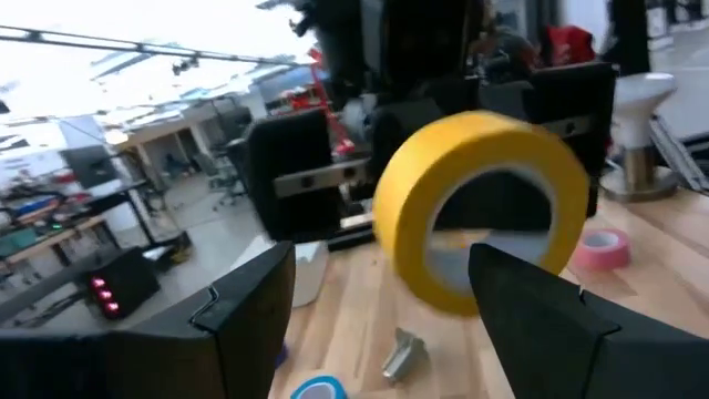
Operator: to point at the roll located at [476, 211] how must the gripper move in left right and up down
A. left by 3.1 centimetres, then up by 1.1 centimetres B. right by 3.1 centimetres, then up by 1.1 centimetres
Robot: B
Operator: How much more forward travel do the fingers need to be level with the roll located at [476, 211] (cm)?
Robot: 1.7 centimetres
